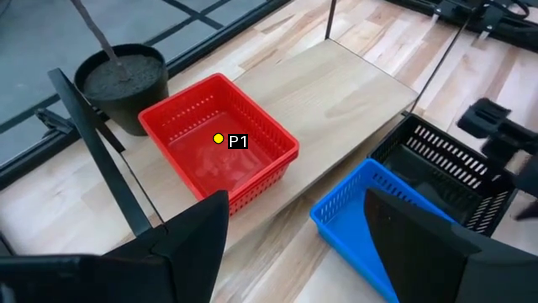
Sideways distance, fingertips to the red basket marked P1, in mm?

81 millimetres to the left

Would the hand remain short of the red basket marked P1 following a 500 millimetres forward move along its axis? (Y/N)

N

